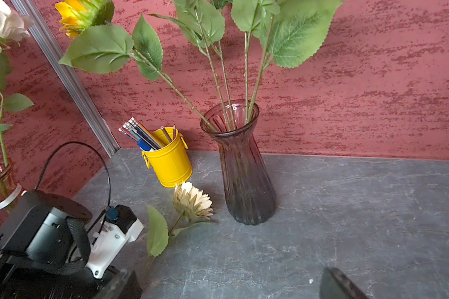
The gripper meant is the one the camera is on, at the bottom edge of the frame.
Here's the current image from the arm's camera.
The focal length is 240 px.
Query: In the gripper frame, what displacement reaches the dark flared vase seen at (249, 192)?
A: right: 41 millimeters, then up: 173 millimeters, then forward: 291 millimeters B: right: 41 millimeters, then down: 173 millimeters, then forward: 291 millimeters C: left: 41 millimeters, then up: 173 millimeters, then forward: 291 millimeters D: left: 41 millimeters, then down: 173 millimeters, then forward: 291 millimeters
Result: B
